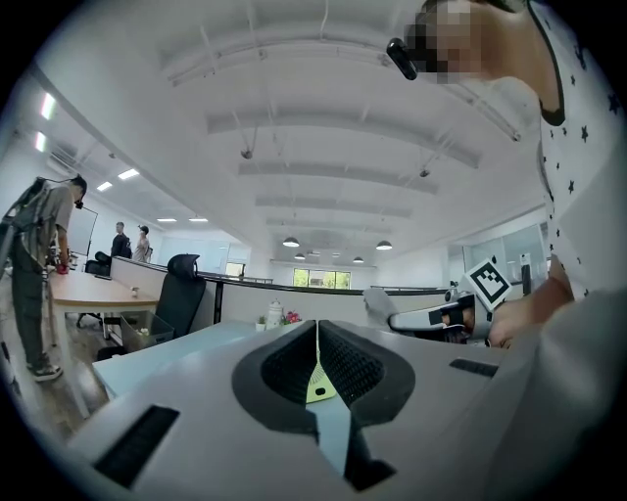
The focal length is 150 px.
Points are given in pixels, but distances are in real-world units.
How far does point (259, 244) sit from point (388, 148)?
5.164m

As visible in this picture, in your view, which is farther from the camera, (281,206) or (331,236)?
(331,236)

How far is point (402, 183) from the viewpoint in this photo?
329.2cm

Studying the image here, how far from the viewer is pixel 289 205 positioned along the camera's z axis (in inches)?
186.27

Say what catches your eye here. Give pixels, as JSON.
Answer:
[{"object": "fan", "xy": [314, 388]}]

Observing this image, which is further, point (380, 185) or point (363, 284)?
point (363, 284)

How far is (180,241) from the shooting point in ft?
14.510

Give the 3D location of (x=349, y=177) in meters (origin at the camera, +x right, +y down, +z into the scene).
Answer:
(0.871, -1.768, 3.337)

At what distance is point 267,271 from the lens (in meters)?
6.537

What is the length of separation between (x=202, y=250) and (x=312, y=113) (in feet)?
17.312

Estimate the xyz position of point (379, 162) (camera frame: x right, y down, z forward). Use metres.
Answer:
(1.497, -1.977, 2.901)

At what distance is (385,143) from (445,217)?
8.992ft

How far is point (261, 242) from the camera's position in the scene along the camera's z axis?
18.820ft

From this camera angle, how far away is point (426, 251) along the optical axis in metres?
3.985

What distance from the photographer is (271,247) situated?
6.921 m

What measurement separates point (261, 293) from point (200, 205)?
8.811 feet

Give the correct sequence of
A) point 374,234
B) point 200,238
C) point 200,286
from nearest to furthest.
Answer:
point 200,286
point 200,238
point 374,234

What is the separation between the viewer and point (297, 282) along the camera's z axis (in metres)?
6.288
